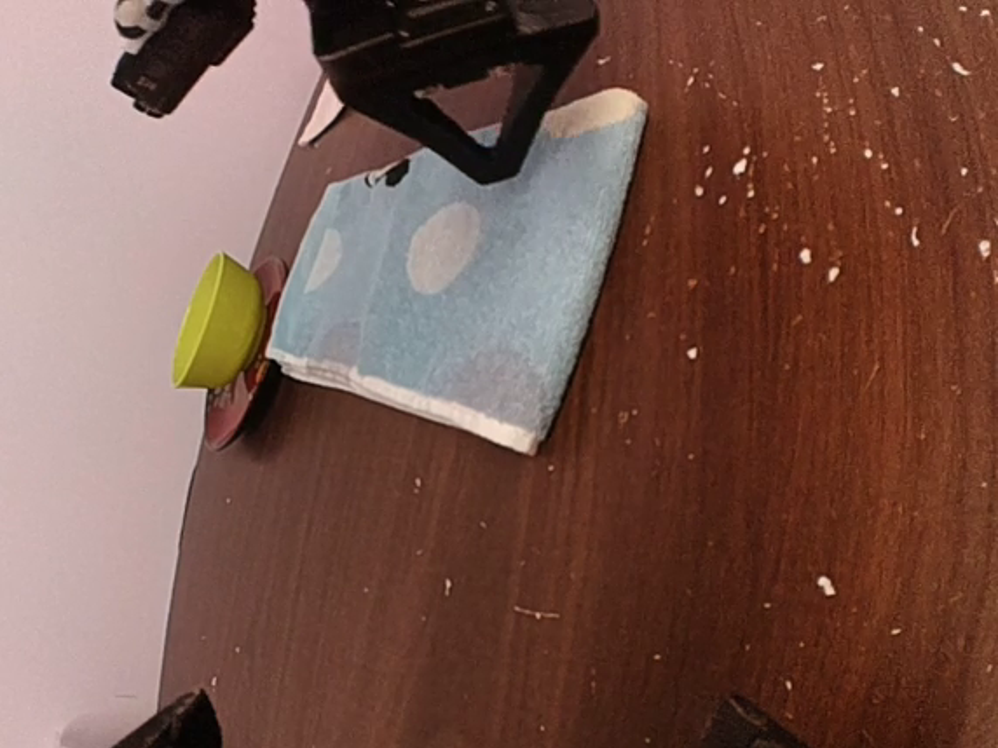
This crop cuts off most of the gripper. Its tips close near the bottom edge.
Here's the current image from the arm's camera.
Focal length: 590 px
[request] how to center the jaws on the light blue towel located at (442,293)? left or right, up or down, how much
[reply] left by 0.8 cm and up by 4.2 cm
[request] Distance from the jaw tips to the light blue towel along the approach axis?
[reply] roughly 17.7 cm
